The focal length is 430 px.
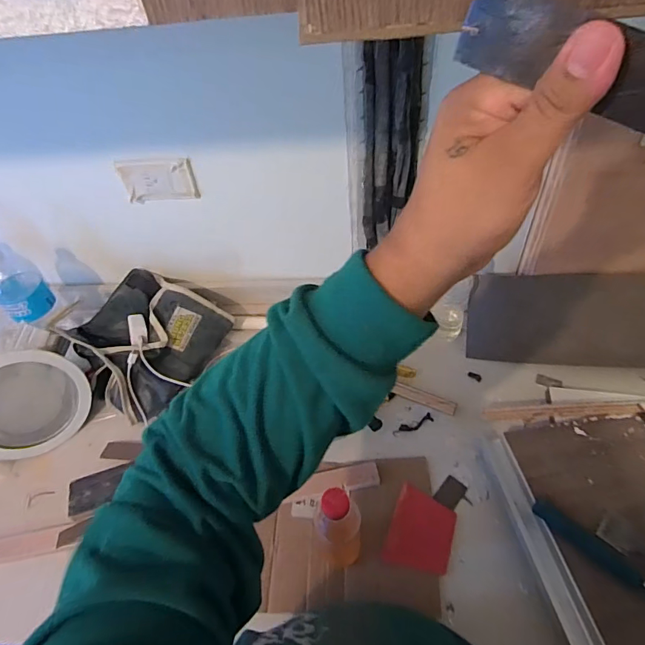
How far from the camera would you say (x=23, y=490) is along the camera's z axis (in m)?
0.733

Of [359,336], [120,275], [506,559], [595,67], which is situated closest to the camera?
[595,67]

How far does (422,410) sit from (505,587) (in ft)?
0.862

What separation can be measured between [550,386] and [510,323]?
121 mm

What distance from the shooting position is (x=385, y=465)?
0.653 m

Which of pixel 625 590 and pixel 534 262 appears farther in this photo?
pixel 534 262

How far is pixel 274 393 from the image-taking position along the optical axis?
27.0 centimetres

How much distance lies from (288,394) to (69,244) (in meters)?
0.782

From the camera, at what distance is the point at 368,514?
62.4cm

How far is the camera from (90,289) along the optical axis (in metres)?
0.875

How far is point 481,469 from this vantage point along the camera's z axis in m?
0.654

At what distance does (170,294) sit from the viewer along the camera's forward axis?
31.77 inches

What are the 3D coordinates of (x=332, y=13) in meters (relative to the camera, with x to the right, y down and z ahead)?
(0.004, -0.134, 0.189)

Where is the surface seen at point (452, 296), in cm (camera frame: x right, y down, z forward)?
(22.7, -4.6, 75.8)

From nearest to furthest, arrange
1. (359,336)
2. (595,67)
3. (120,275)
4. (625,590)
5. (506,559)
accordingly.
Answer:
1. (595,67)
2. (359,336)
3. (625,590)
4. (506,559)
5. (120,275)

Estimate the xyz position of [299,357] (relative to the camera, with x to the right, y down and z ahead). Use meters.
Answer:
(-0.013, 0.021, 0.258)

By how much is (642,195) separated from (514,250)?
21.4cm

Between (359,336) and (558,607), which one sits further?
(558,607)

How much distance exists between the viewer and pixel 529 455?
2.036ft

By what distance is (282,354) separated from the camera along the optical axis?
0.866 feet

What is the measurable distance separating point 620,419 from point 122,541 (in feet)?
2.234

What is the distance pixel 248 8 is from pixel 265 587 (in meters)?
0.625
